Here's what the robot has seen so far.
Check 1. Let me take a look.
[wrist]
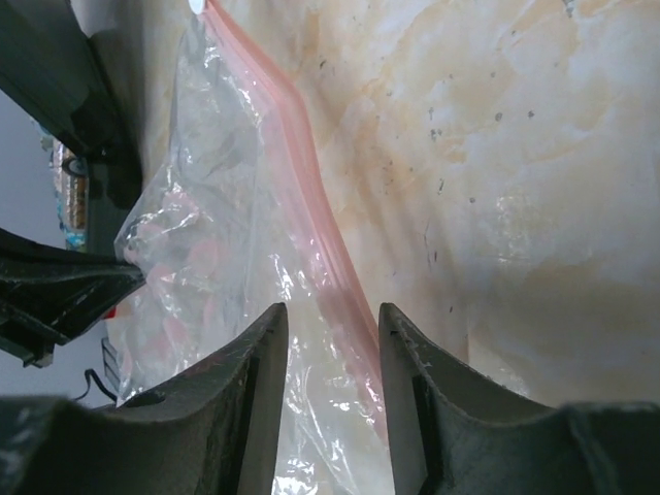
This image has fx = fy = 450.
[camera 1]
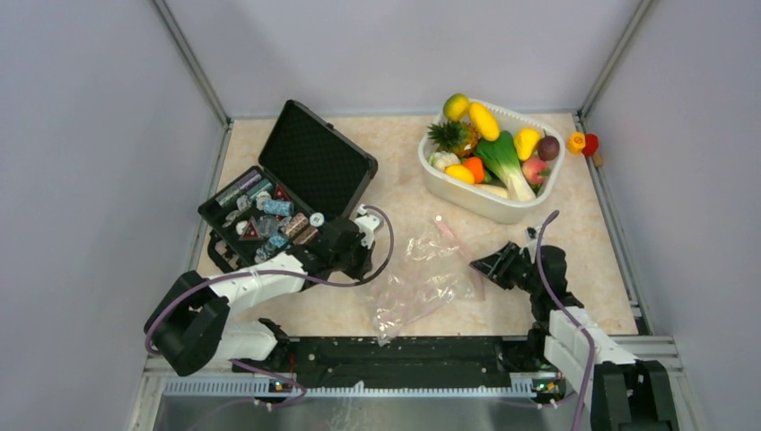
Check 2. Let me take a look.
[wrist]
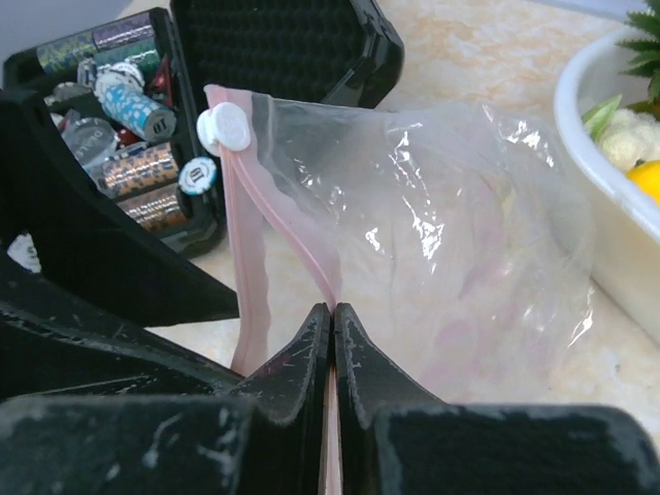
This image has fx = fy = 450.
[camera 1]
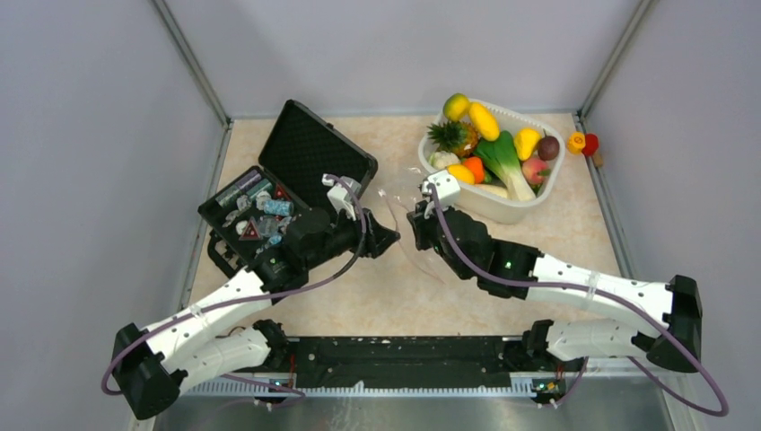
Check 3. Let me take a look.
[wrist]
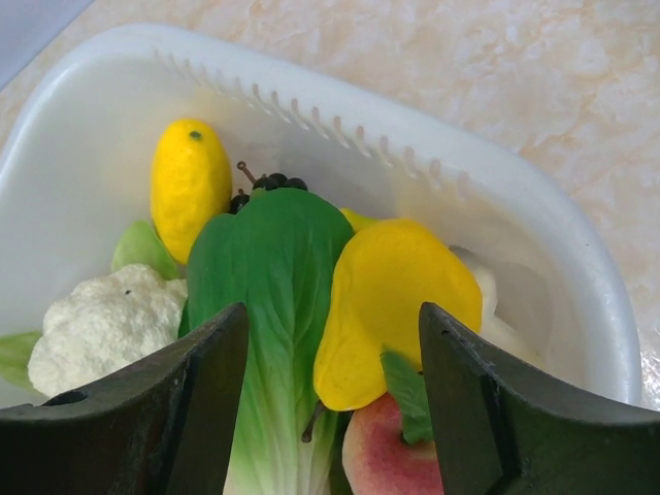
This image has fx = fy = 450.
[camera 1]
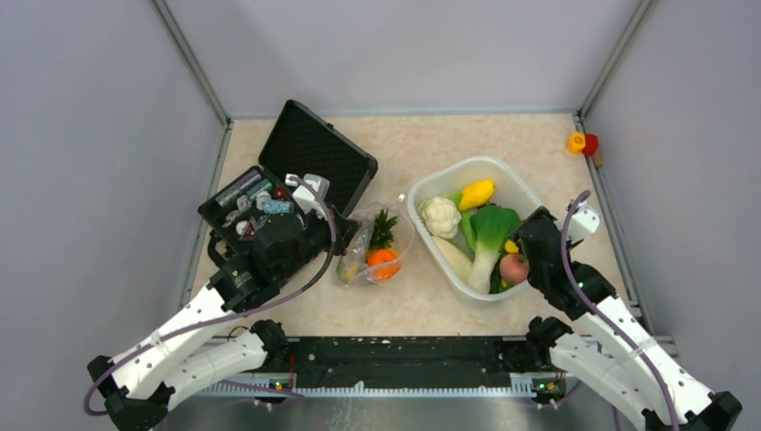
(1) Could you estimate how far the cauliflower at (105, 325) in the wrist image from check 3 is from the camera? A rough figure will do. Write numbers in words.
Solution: Twenty-nine centimetres.
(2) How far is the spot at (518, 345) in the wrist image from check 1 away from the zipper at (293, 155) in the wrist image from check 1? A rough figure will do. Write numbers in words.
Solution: Thirteen centimetres.
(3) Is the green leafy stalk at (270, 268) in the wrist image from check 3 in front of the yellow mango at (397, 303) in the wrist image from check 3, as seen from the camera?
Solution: No.
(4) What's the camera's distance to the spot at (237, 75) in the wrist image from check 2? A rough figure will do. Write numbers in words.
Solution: Forty-five centimetres.
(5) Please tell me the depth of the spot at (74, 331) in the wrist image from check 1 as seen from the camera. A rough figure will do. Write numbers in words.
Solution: Thirty-five centimetres.
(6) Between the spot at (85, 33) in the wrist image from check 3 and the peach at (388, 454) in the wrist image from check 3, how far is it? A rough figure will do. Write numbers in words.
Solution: Fifty-six centimetres.
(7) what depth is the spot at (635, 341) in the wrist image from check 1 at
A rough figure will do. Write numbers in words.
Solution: Ten centimetres.
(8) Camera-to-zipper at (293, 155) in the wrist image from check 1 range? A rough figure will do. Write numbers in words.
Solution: Twenty-one centimetres.
